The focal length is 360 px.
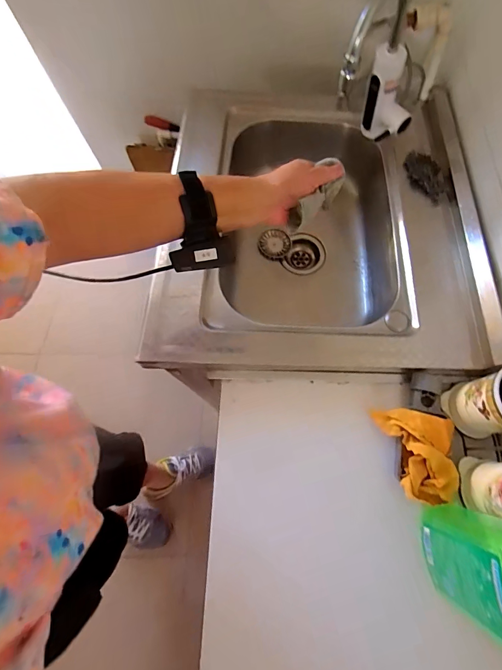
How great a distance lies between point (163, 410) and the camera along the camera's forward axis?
1218 millimetres

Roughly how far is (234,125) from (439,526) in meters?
0.761

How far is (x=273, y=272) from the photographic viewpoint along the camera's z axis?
784 millimetres

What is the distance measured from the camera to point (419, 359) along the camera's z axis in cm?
53.3

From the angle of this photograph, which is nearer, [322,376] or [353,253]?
[322,376]

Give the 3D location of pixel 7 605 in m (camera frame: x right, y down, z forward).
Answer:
(-0.148, 0.163, 0.271)

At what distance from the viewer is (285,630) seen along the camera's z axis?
86.3cm

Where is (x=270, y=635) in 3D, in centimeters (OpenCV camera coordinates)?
(5.0, 62.1, 86.8)

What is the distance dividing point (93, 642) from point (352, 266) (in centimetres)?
118.6

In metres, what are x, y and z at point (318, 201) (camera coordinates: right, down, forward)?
(0.085, -0.167, 0.419)

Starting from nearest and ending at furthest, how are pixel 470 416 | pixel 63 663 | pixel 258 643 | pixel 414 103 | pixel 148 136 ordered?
pixel 470 416
pixel 414 103
pixel 258 643
pixel 148 136
pixel 63 663

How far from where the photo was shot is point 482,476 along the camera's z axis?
0.488 metres

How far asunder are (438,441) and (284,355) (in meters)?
0.250

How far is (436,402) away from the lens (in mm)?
536

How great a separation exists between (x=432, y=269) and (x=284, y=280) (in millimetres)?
306

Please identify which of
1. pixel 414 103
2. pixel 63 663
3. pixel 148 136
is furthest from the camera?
pixel 63 663

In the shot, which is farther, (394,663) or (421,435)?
(394,663)

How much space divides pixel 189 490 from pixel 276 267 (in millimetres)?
784

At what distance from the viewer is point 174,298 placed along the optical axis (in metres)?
0.574

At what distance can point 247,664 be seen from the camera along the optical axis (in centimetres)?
85.8

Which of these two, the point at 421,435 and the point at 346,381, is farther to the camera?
the point at 346,381

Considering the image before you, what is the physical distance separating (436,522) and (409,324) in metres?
0.268

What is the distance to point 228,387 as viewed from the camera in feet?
1.958
